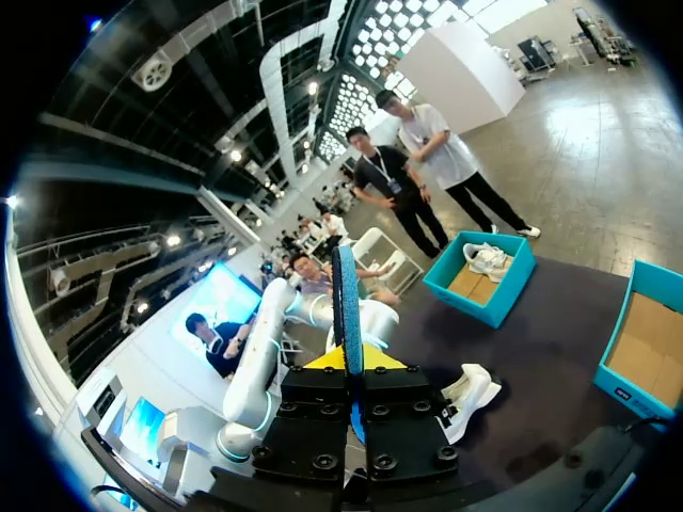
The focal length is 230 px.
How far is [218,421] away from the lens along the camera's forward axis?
2.037m

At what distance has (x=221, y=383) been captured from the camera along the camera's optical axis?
253.7 cm

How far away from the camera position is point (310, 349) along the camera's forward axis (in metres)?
3.506

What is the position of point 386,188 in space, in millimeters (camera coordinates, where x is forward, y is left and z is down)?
(1992, -281, -685)

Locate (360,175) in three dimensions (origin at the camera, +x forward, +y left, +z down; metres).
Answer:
(2.015, -0.035, -0.820)

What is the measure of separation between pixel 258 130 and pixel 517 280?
5.901 metres

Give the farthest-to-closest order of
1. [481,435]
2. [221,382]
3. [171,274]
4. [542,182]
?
[171,274]
[221,382]
[542,182]
[481,435]

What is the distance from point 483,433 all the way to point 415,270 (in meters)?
2.060

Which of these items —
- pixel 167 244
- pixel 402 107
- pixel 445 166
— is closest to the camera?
pixel 402 107

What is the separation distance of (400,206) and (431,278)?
126.8 centimetres

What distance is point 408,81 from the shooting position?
4.487 m

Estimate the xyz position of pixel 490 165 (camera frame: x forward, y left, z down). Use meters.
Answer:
(2.977, -2.202, -1.586)

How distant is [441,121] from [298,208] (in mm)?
5686

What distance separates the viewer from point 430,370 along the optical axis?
734 mm

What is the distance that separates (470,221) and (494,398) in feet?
8.148

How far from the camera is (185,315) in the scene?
185.1 centimetres

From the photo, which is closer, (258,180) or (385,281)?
(385,281)

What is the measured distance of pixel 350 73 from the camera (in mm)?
4837

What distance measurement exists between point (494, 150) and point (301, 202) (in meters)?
5.302

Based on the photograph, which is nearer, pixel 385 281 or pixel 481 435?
pixel 481 435

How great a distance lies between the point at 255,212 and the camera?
20.636ft

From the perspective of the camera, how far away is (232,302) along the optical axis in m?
2.120

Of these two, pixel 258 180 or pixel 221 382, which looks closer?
pixel 221 382
